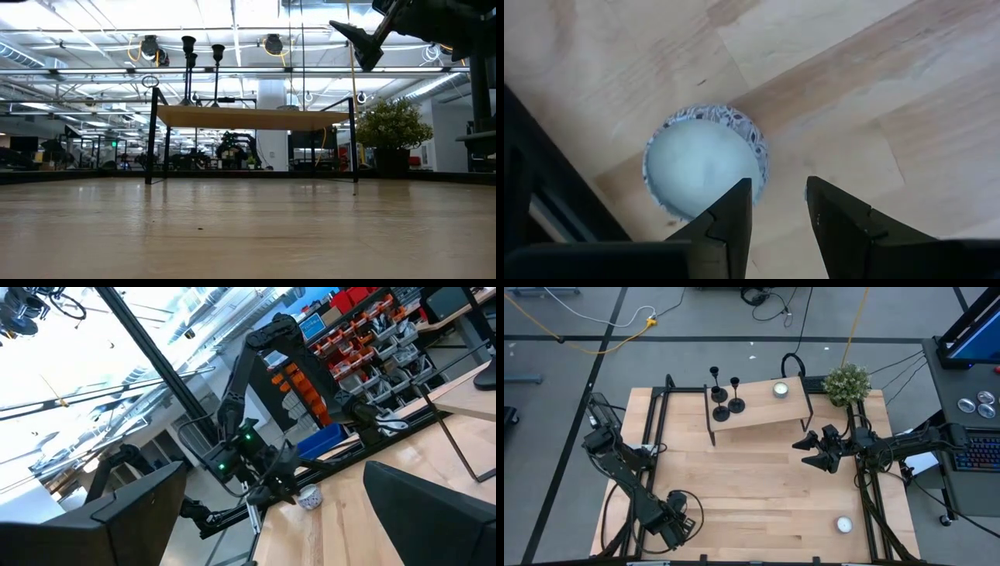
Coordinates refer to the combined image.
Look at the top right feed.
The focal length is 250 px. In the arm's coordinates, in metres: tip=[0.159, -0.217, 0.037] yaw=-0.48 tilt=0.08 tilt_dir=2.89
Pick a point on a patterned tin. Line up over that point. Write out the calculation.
Patterned tin: pixel (700, 162)
Spot straight below the gripper: (777, 144)
Gap right in the picture ≈ -0.038 m
Gap up in the picture ≈ 0.002 m
Picture right, in the arm's axes = (cos(yaw), sin(yaw)) = (cos(-0.48), sin(-0.48)) = (0.887, -0.462)
Picture up, in the arm's axes = (-sin(yaw), cos(yaw)) = (0.462, 0.887)
Move = gap right · picture right + gap up · picture up = -0.038 · (0.887, -0.462) + 0.002 · (0.462, 0.887) = (-0.033, 0.019) m
Goal = tip + move = (0.159, -0.217) + (-0.033, 0.019) = (0.126, -0.198) m
Length of the move = √((-0.033)² + 0.019²) = 0.038 m
Lined up before the move (within 0.02 m)? 0.038 ≥ 0.02, so no
